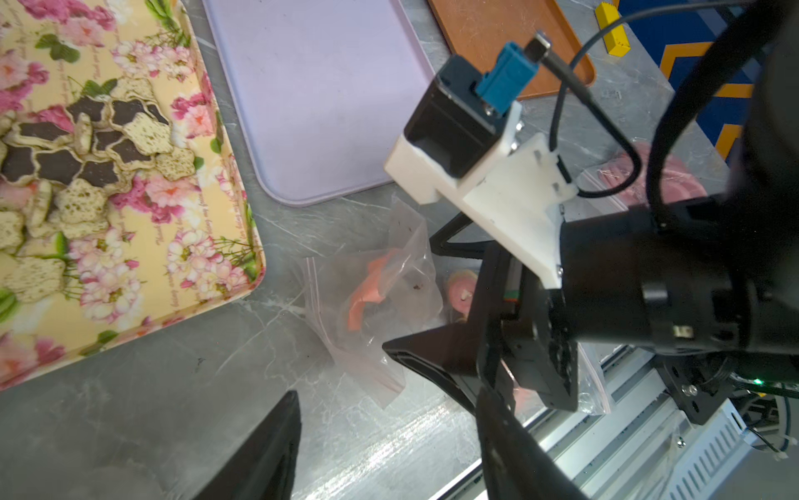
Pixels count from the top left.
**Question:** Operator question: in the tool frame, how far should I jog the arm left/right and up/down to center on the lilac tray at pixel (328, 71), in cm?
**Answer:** 6.8 cm left, then 10.9 cm up.

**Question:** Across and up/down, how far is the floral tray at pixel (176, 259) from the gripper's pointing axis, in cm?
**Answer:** 16.9 cm left, then 2.1 cm down.

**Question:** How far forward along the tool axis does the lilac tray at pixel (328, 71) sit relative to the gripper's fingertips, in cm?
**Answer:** Roughly 29.4 cm.

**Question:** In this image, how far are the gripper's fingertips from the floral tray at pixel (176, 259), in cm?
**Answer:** Roughly 21.4 cm.

